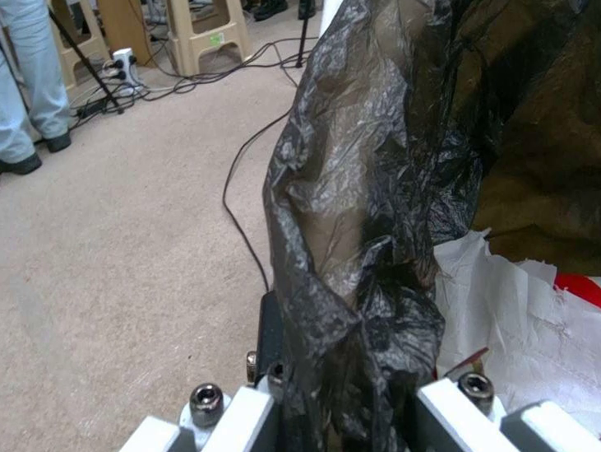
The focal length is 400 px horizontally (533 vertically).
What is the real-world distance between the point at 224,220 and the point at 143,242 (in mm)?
205

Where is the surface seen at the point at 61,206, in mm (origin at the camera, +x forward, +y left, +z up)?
(1157, 709, 44)

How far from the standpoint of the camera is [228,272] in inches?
33.64

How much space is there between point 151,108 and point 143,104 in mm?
70

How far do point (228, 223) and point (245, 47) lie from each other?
1.031 metres

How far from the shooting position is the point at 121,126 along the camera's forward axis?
1.511 meters

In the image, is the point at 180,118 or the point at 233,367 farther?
the point at 180,118

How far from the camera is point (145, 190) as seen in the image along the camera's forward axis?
1148 mm

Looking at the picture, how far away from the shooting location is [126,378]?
696 millimetres

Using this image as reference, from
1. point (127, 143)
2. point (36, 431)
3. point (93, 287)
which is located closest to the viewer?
point (36, 431)

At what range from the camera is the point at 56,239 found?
3.415 ft

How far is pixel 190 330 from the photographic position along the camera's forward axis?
2.484 ft

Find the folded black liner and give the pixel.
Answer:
(361, 219)

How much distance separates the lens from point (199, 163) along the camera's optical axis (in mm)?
1211

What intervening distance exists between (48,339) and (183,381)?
1.087 ft

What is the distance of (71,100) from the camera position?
5.749 ft

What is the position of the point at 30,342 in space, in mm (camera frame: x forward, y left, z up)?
(788, 554, -179)
